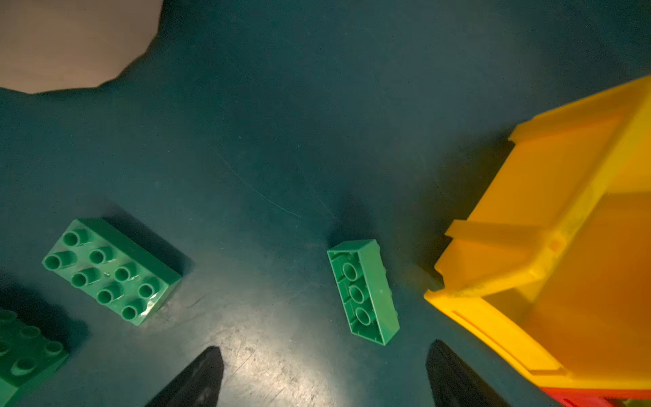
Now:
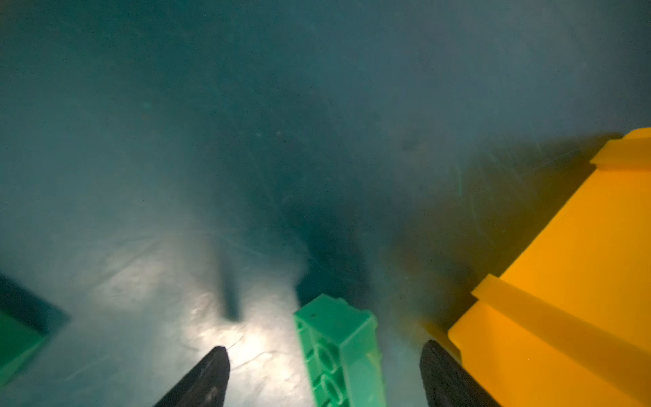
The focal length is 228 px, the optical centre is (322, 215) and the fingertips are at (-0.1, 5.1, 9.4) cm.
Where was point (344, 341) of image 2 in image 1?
[360, 248]
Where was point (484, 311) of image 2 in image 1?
[456, 245]
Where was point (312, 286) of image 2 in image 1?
[337, 236]
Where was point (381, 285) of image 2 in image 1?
[383, 233]
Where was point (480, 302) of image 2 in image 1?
[454, 240]
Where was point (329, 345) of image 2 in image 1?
[351, 257]
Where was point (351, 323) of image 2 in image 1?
[362, 242]
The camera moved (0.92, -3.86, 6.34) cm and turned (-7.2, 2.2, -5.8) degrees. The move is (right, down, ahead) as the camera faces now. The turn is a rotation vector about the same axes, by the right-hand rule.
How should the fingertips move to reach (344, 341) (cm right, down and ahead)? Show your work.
Match in image 1: (360, 248)
Lens distortion: small
Corrected for the turn = (360, 248) rotated by (7.2, -2.2, 5.8) degrees = (349, 222)
Disparity in y = 222 - 341 = -119 px
Pixels from centre = 222 - 215 = 7 px
Depth = (focal length * move down - pixels from centre * move ahead) / disparity = (228 * (-3.86) - 7 * 6.34) / (-119) = (-880.08 - 44.38) / (-119) = -924.46 / (-119) = 7.8 cm
Right of the camera ≈ 0.8 cm
Down from the camera ≈ 4.0 cm
Offset = (right, down, depth) - fingertips = (0.8, 4.0, 7.8) - (-0.1, 5.1, 9.4) = (0.9, -1.1, -1.6) cm
Between the fingers? maybe
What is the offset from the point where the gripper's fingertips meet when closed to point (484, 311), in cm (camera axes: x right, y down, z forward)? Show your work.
Match in image 1: (456, 245)
Lens distortion: small
Corrected for the turn = (456, 245) rotated by (7.2, -2.2, 5.8) degrees = (441, 228)
Disparity in y = 228 - 311 = -83 px
Pixels from centre = 228 - 215 = 13 px
Depth = (focal length * move down - pixels from centre * move ahead) / disparity = (228 * (-3.86) - 13 * 6.34) / (-83) = (-880.08 - 82.42) / (-83) = -962.5 / (-83) = 11.6 cm
Right of the camera ≈ 8.3 cm
Down from the camera ≈ 4.6 cm
Offset = (right, down, depth) - fingertips = (8.3, 4.6, 11.6) - (-0.1, 5.1, 9.4) = (8.4, -0.5, 2.2) cm
Between the fingers? no
